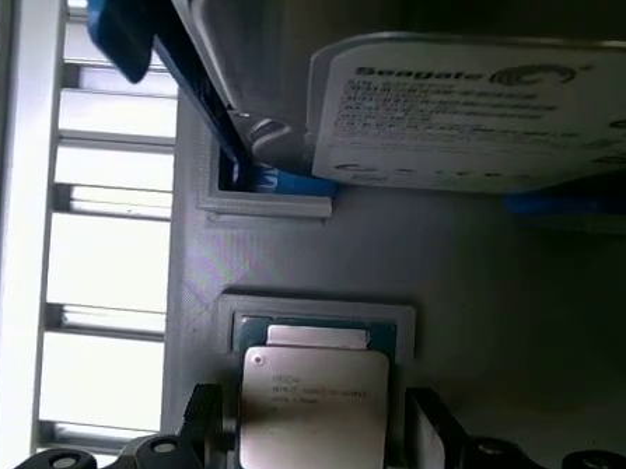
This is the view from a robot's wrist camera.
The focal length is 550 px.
The distance from the grey tray @ (496, 277) to the spot at pixel (16, 227) is 15.4 centimetres.
The camera sees the grey tray @ (496, 277) at a depth of 17.1 centimetres.
Ranking the cpu @ (314, 419) and the spot at pixel (202, 431) by depth, the farther comes out as the cpu @ (314, 419).
